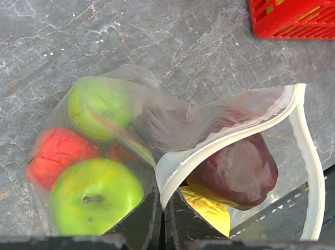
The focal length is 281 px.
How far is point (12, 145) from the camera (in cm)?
30.1
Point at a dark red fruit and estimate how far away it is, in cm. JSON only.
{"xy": [234, 170], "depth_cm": 20.2}
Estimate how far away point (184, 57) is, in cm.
36.8
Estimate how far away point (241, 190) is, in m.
0.20
